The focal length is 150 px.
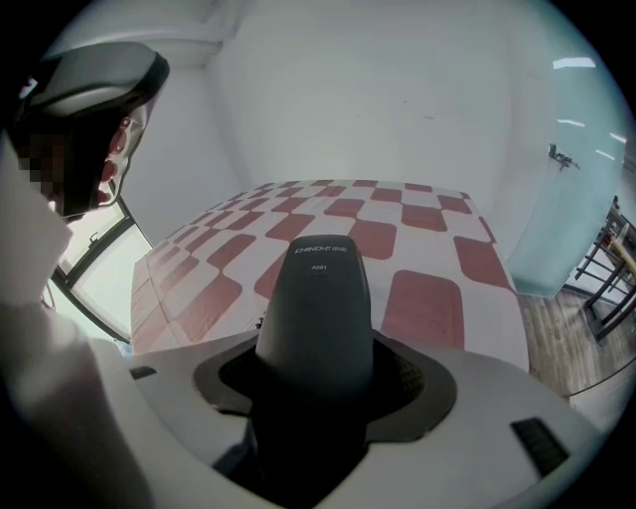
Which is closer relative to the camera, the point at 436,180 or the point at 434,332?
the point at 434,332

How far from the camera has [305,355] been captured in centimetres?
6.8

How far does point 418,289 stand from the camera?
0.124m

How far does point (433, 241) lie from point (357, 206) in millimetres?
151

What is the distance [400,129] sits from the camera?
11.41 inches

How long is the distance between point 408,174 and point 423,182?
0.045 meters

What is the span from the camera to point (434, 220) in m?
0.203

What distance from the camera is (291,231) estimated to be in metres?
0.241

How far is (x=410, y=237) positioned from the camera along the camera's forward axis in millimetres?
181

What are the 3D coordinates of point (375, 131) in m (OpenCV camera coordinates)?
(0.151, -0.335, 0.327)

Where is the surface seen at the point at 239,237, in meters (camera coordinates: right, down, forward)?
(-0.150, -0.034, 0.263)

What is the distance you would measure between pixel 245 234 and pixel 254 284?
0.141 meters

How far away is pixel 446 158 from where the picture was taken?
0.868ft

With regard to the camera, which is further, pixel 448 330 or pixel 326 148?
pixel 326 148

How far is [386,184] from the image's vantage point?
35.5 centimetres

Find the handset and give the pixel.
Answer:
[318, 298]

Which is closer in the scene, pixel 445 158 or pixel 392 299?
pixel 392 299

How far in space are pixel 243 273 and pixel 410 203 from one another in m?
0.310
